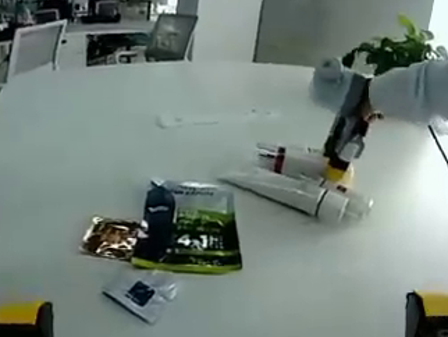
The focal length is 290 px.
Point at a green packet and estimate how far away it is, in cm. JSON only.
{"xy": [188, 234], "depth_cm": 33.3}
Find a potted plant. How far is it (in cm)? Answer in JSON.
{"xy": [386, 53], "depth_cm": 91.5}
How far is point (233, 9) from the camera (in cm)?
270.8
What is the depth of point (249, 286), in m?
0.282
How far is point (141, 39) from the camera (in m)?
2.241
